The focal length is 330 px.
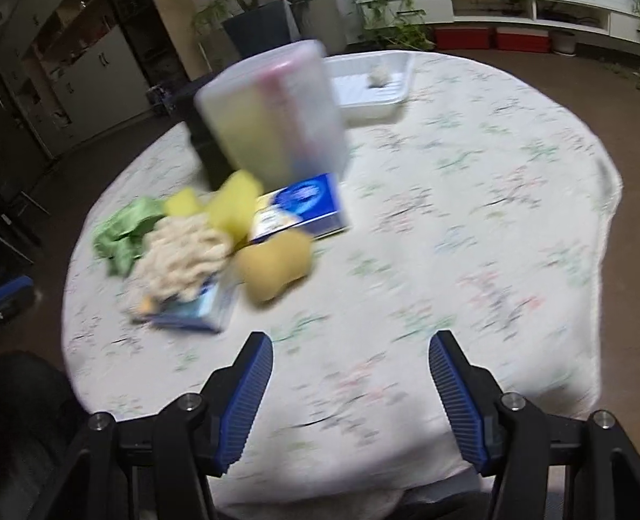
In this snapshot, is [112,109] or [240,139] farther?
[112,109]

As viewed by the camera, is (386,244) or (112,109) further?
(112,109)

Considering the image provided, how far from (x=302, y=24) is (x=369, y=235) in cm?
191.9

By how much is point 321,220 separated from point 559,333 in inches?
7.09

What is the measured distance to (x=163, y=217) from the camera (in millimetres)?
241

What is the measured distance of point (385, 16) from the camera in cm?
143.0

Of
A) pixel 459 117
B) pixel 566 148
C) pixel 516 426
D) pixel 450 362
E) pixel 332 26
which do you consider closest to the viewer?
pixel 516 426

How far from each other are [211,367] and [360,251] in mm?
134

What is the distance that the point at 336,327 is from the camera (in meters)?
0.20

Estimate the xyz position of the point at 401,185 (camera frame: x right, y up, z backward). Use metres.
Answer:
(0.068, 0.063, -0.268)

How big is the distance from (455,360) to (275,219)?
7.34 inches

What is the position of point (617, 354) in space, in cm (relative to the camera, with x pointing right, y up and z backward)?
(63.0, -21.0, -47.1)

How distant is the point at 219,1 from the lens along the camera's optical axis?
170.1 cm

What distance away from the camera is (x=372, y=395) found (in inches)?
6.66

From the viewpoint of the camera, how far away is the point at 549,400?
13.9 cm

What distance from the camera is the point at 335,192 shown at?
0.815ft

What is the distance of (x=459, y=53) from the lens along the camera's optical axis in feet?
5.03

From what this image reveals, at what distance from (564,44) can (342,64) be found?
1860mm

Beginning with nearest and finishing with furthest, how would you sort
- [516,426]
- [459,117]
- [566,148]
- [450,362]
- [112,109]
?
[516,426]
[450,362]
[566,148]
[459,117]
[112,109]

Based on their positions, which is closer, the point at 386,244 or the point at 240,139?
the point at 386,244

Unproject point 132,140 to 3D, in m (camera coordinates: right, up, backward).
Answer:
(-1.573, 0.963, -2.292)

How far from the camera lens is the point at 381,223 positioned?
0.813ft

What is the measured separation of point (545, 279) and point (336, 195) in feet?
0.53
